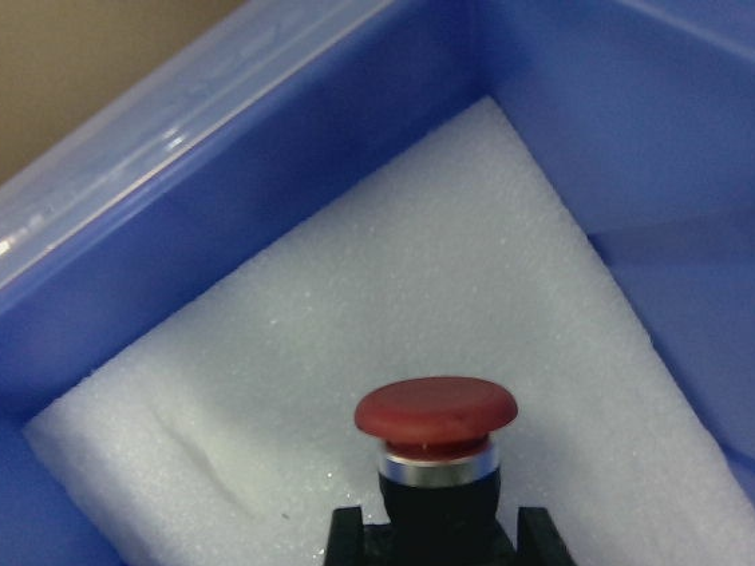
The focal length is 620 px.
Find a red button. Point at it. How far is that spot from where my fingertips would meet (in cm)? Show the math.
Where the fingertips would meet: at (438, 545), depth ~ 16.0 cm
Red button: at (427, 418), depth ~ 14.7 cm
Ahead = object depth - fingertip depth = 14.7 - 16.0 = -1.3 cm
Right of the fingertips ~ -0.4 cm
Down from the fingertips ~ -3.5 cm
Distance = sqrt(ahead**2 + right**2 + down**2) = sqrt((-1.3)**2 + (-0.4)**2 + (-3.5)**2) = 3.8 cm
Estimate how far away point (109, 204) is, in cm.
14.1
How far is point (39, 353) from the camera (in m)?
0.162
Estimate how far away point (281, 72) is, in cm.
14.0
